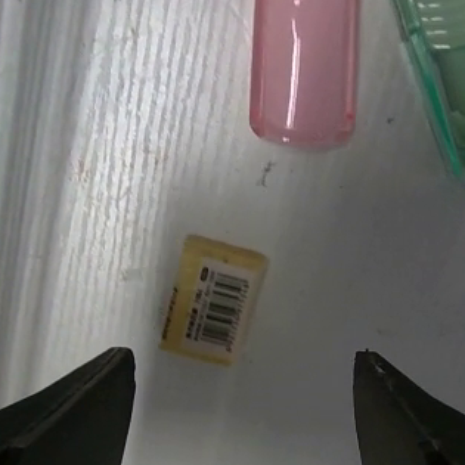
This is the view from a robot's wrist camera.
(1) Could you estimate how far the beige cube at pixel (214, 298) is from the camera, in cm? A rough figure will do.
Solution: around 16 cm
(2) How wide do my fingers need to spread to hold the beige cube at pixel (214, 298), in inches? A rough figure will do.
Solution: around 1 in
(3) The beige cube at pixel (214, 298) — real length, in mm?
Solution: around 34 mm
